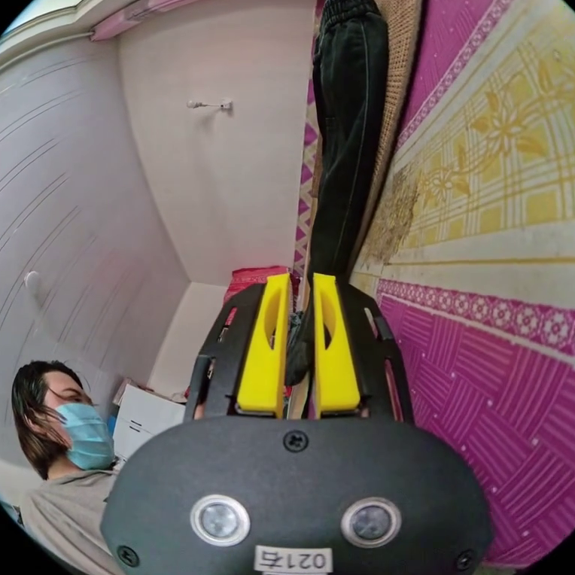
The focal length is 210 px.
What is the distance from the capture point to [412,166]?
12.9 cm

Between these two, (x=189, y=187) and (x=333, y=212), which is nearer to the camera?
(x=333, y=212)

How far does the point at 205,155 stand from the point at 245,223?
984 mm

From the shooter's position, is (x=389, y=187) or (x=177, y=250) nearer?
(x=389, y=187)

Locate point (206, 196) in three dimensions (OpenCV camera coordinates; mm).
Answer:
(-1003, -1104, 2398)

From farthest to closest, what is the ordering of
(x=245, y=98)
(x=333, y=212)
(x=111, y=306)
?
(x=111, y=306)
(x=245, y=98)
(x=333, y=212)

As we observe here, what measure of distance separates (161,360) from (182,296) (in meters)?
1.193

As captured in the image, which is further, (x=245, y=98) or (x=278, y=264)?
(x=278, y=264)

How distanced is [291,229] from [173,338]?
8.438 feet

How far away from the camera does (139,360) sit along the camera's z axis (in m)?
2.697

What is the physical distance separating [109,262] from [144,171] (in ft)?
3.951

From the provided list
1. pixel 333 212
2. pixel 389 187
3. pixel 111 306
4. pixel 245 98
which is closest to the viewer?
pixel 389 187

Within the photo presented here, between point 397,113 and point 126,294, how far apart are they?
318.6cm

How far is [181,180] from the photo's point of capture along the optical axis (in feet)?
7.379

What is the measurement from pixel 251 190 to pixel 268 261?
116.2cm

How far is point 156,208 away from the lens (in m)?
2.620

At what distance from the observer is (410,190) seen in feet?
0.444

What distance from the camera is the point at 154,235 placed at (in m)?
2.731

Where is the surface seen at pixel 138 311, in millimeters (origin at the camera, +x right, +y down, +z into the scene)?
(-2121, 356, 2641)

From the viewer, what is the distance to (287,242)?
2843 mm

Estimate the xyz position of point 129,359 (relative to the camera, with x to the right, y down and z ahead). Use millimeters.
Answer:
(-2246, 1018, 2487)

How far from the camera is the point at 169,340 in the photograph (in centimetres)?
324.0

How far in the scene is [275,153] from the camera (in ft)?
6.179
